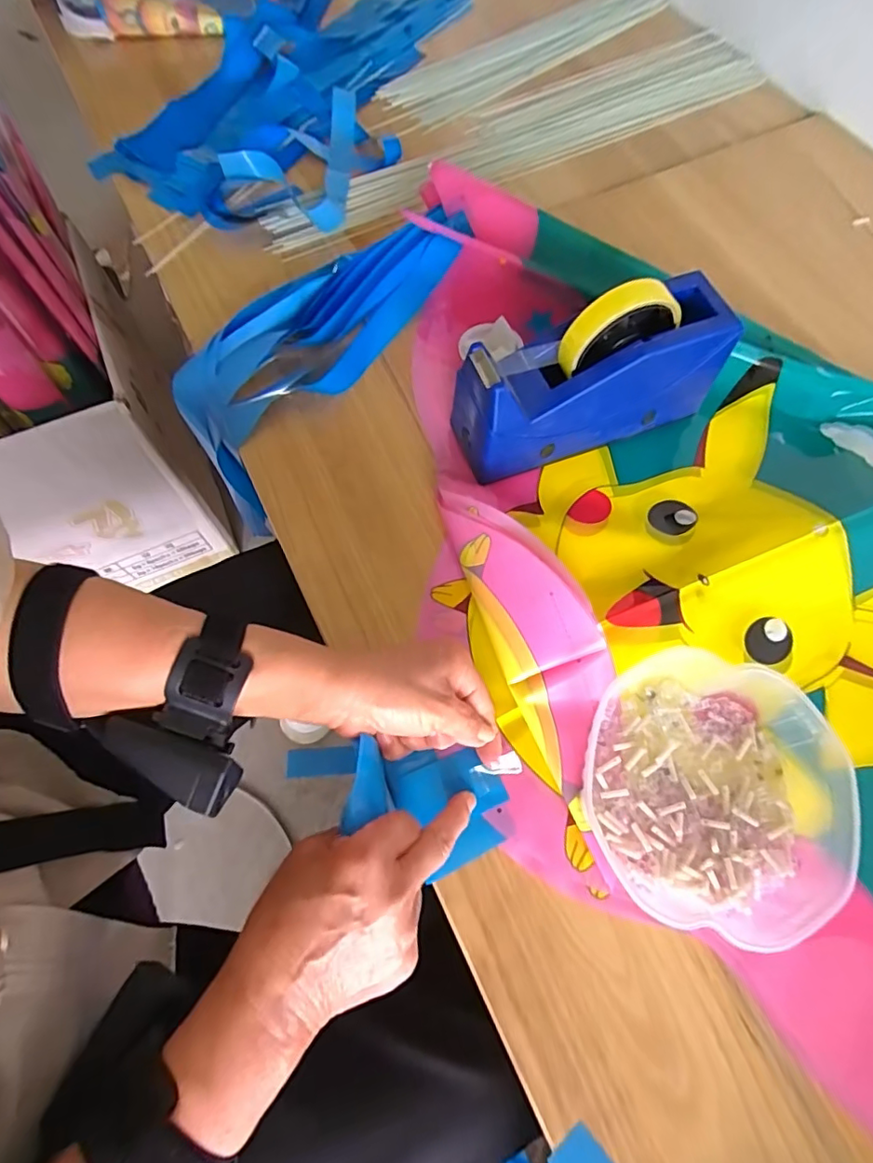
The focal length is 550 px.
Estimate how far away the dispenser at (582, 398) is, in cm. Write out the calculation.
Opposite edges: (453, 432), (738, 317)
True size: about 23.1 cm
Size in pixels = sqrt((738 - 453)^2 + (432 - 317)^2) = 307 px
Depth = focal length * true size / size in pixels = 550 * 23.1 / 307 = 41.4 cm
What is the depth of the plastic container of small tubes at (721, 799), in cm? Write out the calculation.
Opposite edges: (744, 664), (744, 950)
True size: about 17.6 cm
Size in pixels = 950 - 664 = 286 px
Depth = focal length * true size / size in pixels = 550 * 17.6 / 286 = 33.8 cm
